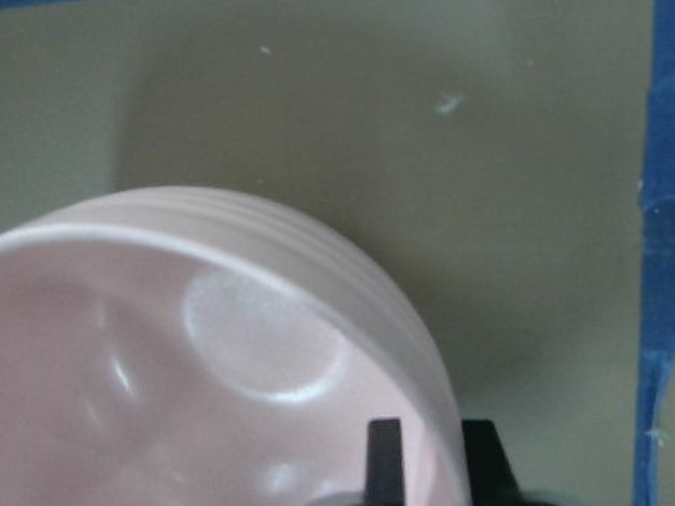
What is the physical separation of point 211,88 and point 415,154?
0.159 ft

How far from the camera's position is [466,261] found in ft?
0.532

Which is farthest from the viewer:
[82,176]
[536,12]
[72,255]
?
[82,176]

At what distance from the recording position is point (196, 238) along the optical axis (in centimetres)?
12.6

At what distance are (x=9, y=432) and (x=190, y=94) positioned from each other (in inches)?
3.54

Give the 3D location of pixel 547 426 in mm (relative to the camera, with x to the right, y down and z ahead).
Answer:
(55, 45, 181)

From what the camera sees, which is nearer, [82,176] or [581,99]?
[581,99]

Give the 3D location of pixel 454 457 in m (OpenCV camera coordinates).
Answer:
(0.022, 0.038, 0.130)

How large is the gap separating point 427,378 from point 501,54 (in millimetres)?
66

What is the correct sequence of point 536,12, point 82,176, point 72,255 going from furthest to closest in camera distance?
point 82,176
point 72,255
point 536,12

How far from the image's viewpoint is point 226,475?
19.8 cm

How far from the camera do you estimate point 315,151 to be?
15.8 cm

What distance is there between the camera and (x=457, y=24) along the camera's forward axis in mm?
136

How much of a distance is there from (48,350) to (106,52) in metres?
0.072

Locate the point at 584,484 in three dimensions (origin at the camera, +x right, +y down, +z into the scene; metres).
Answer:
(0.067, 0.063, 0.187)

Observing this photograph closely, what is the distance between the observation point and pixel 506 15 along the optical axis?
0.132 metres

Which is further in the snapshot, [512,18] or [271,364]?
[271,364]

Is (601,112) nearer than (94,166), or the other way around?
(601,112)

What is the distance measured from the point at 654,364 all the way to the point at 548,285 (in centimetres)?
3.3

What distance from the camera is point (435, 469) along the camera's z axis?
5.53 inches

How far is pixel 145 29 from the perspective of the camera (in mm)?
153

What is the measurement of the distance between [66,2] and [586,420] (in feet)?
0.524

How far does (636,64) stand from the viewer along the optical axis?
131mm
